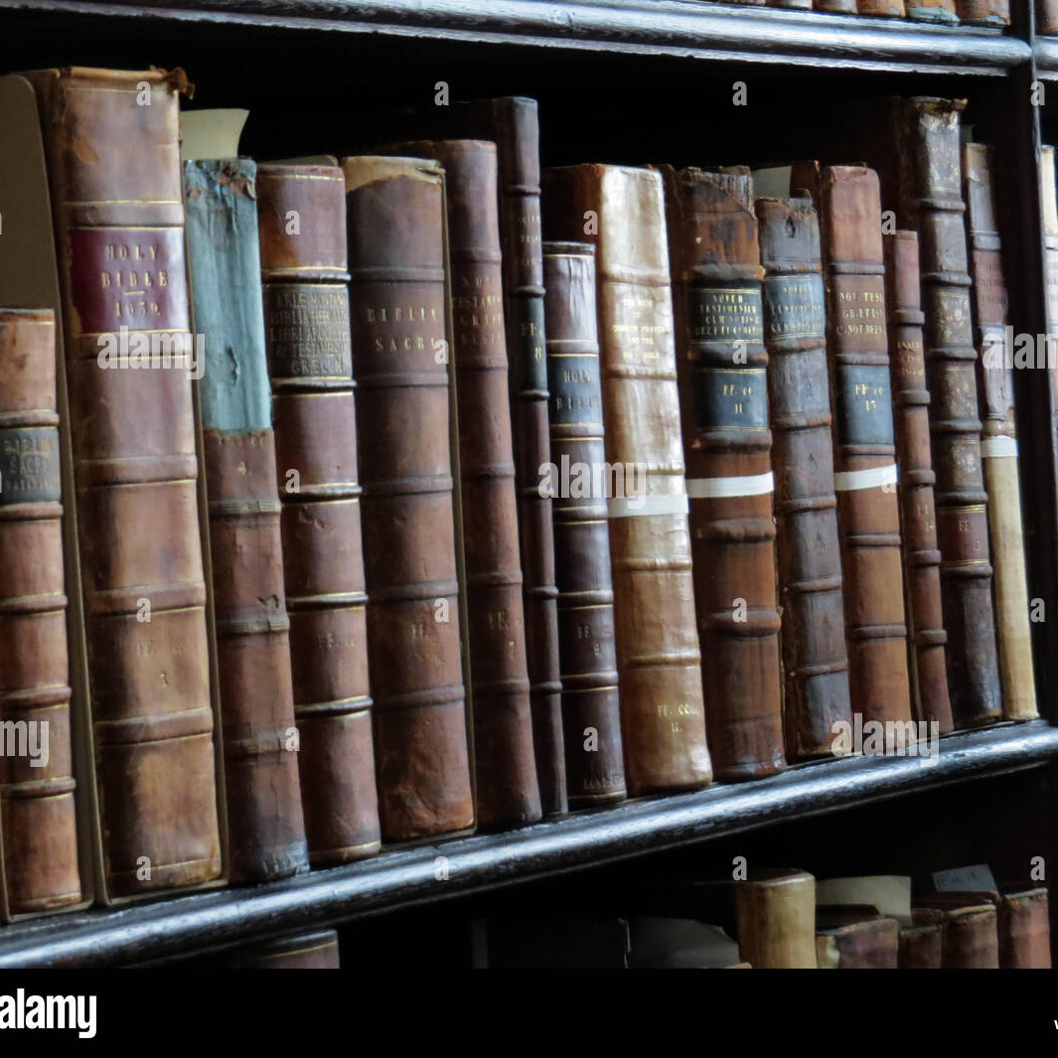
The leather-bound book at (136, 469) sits 1.21 m from the camera.
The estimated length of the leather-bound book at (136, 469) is 0.37 m.
